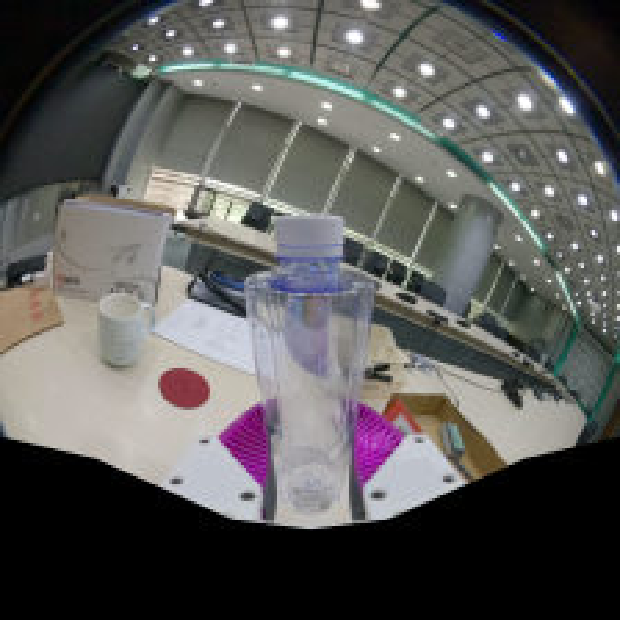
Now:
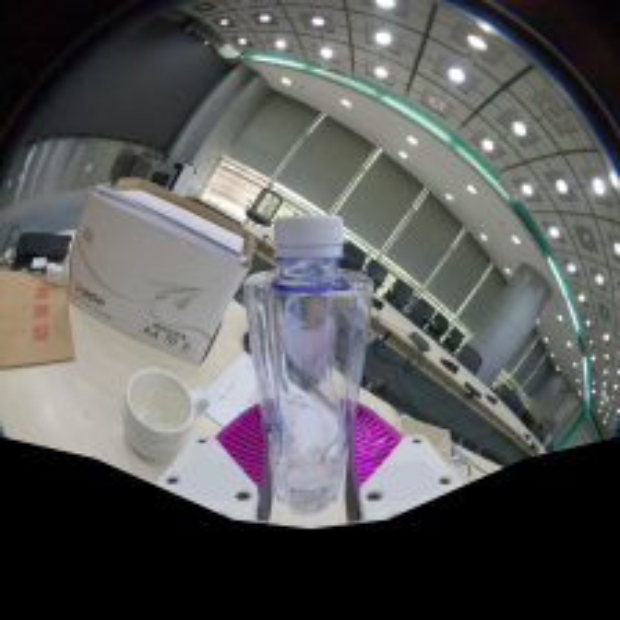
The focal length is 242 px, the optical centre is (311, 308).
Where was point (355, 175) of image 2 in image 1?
[280, 152]
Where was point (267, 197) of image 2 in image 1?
[202, 195]
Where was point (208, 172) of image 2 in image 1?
[142, 187]
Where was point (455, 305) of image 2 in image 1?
[409, 250]
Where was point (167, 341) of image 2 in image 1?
[126, 295]
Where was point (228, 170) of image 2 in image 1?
[160, 179]
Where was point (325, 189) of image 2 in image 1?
[254, 172]
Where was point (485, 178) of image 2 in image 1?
[405, 123]
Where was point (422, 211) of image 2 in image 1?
[353, 169]
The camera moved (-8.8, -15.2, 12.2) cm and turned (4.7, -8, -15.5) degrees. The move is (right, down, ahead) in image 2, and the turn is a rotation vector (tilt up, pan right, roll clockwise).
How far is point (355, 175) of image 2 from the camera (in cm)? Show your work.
In image 1: (280, 152)
Lens distortion: too large to triangulate
Depth ≈ 437.9 cm
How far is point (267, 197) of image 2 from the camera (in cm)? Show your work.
In image 1: (202, 195)
Lens distortion: too large to triangulate
Depth ≈ 435.0 cm
